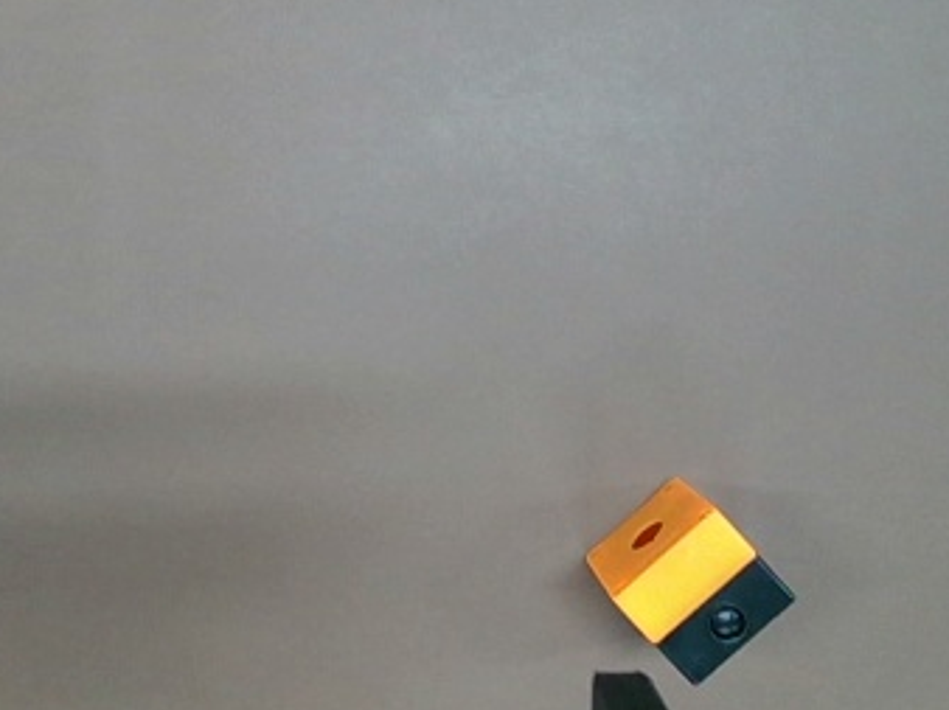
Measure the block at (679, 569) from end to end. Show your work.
Actual size ≈ 9.1 cm
Edges: (630, 514), (744, 642)
Size in the image = √((744 − 630)² + (642 − 514)²) = 171 px
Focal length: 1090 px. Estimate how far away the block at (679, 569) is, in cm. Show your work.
Distance from the camera = focal length × actual size / size in the image = 1090 × 9.1 / 171 = 58.0 cm
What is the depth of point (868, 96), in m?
0.61
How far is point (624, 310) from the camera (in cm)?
62.3
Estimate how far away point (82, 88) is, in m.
0.62
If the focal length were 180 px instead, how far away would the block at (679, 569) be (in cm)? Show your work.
Distance from the camera = focal length × actual size / size in the image = 180 × 9.1 / 171 = 9.6 cm
